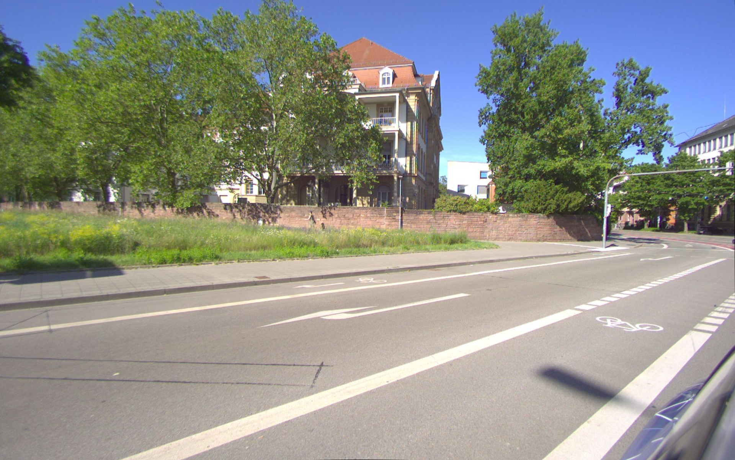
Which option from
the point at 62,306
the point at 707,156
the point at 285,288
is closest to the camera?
the point at 62,306

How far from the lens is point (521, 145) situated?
3999 centimetres

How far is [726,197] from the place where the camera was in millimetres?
61777

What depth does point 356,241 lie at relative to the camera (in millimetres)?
17551

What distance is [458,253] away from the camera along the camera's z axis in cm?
1749

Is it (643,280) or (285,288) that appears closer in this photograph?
(285,288)

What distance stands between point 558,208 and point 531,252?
14.5 meters

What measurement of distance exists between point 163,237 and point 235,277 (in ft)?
15.3

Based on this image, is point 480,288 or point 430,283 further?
point 430,283

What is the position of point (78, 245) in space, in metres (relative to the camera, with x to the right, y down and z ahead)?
(-8.04, 0.53, 10.76)

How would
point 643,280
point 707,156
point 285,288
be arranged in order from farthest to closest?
1. point 707,156
2. point 643,280
3. point 285,288

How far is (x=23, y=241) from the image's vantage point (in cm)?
1013

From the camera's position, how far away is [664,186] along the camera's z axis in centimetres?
7485

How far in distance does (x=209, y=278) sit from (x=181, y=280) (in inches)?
23.5

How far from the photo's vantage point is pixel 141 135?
36281 mm

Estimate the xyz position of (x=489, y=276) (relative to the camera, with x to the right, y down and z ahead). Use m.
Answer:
(3.80, 1.47, 11.35)

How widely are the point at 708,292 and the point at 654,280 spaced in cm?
202

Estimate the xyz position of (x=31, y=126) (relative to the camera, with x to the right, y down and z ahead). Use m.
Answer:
(-33.51, -9.62, 38.47)

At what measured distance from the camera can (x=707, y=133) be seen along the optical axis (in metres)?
77.8

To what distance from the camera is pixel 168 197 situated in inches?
1405

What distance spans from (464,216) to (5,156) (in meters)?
45.6

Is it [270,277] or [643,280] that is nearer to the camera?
[270,277]

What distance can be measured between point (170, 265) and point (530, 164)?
3179cm
